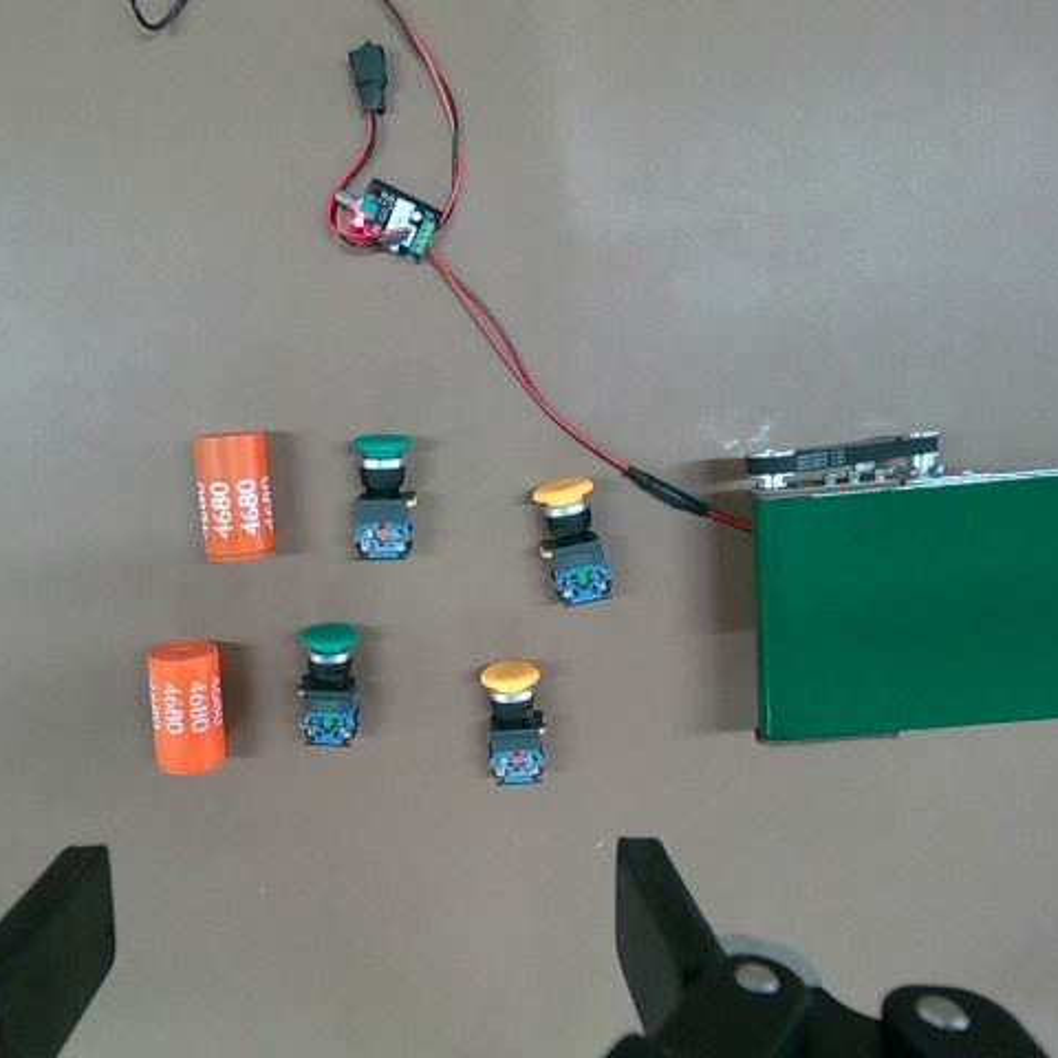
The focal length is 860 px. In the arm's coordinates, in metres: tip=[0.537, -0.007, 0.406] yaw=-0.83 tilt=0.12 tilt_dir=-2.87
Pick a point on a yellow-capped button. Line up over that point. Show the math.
Yellow-capped button: at (508, 677)
Spot straight below the gripper: (441, 511)
Gap right in the picture ≈ 0.043 m
Gap up in the picture ≈ -0.106 m
Picture right, in the arm's axes = (cos(yaw), sin(yaw)) = (cos(-0.83), sin(-0.83)) = (0.675, -0.738)
Picture up, in the arm's axes = (-sin(yaw), cos(yaw)) = (0.738, 0.675)
Move = gap right × picture right + gap up × picture up = 0.043 × (0.675, -0.738) + (-0.106) × (0.738, 0.675) = (-0.049, -0.103) m
Target = tip + move = (0.537, -0.007) + (-0.049, -0.103) = (0.488, -0.110) m
Distance to move = √((-0.049)² + (-0.103)²) = 0.114 m
Lined up before the move (within 0.02 m)? 0.114 ≥ 0.02, so no
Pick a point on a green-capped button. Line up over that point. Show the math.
Green-capped button: at (325, 640)
Spot straight below the gripper: (441, 511)
Gap right in the picture ≈ -0.077 m
Gap up in the picture ≈ -0.080 m
Picture right, in the arm's axes = (cos(yaw), sin(yaw)) = (cos(-0.83), sin(-0.83)) = (0.675, -0.738)
Picture up, in the arm's axes = (-sin(yaw), cos(yaw)) = (0.738, 0.675)
Move = gap right × picture right + gap up × picture up = -0.077 × (0.675, -0.738) + (-0.080) × (0.738, 0.675) = (-0.111, 0.003) m
Target = tip + move = (0.537, -0.007) + (-0.111, 0.003) = (0.426, -0.004) m
Distance to move = √((-0.111)² + 0.003²) = 0.111 m
Lined up before the move (within 0.02 m)? 0.111 ≥ 0.02, so no
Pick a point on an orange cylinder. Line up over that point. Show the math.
Orange cylinder: at (232, 461)
Spot straight below the gripper: (441, 511)
Gap right in the picture ≈ -0.129 m
Gap up in the picture ≈ 0.040 m
Picture right, in the arm's axes = (cos(yaw), sin(yaw)) = (cos(-0.83), sin(-0.83)) = (0.675, -0.738)
Picture up, in the arm's axes = (-sin(yaw), cos(yaw)) = (0.738, 0.675)
Move = gap right × picture right + gap up × picture up = -0.129 × (0.675, -0.738) + 0.040 × (0.738, 0.675) = (-0.058, 0.122) m
Target = tip + move = (0.537, -0.007) + (-0.058, 0.122) = (0.479, 0.115) m
Distance to move = √((-0.058)² + 0.122²) = 0.135 m
Lined up before the move (within 0.02 m)? 0.135 ≥ 0.02, so no
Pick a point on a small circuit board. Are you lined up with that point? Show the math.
Small circuit board: at (389, 214)
Spot straight below the gripper: (441, 511)
Gap right in the picture ≈ -0.029 m
Gap up in the picture ≈ 0.188 m
Picture right, in the arm's axes = (cos(yaw), sin(yaw)) = (cos(-0.83), sin(-0.83)) = (0.675, -0.738)
Picture up, in the arm's axes = (-sin(yaw), cos(yaw)) = (0.738, 0.675)
Move = gap right × picture right + gap up × picture up = -0.029 × (0.675, -0.738) + 0.188 × (0.738, 0.675) = (0.119, 0.148) m
Target = tip + move = (0.537, -0.007) + (0.119, 0.148) = (0.656, 0.141) m
Distance to move = √(0.119² + 0.148²) = 0.190 m
Lined up (within 0.02 m)? 0.190 ≥ 0.02, so no
